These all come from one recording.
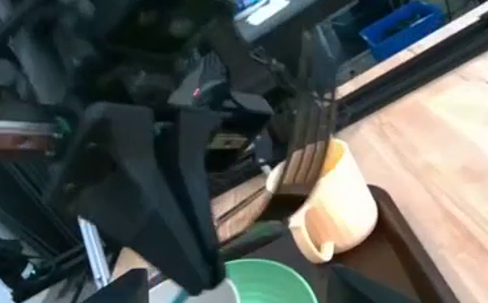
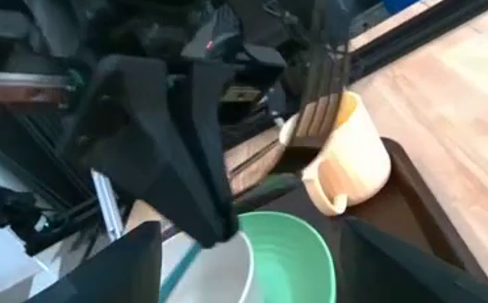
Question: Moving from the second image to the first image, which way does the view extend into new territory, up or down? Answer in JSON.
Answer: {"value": "up"}

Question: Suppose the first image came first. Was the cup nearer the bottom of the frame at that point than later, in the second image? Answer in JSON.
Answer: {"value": "yes"}

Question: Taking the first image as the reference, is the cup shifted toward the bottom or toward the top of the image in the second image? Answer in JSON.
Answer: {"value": "toward the top"}

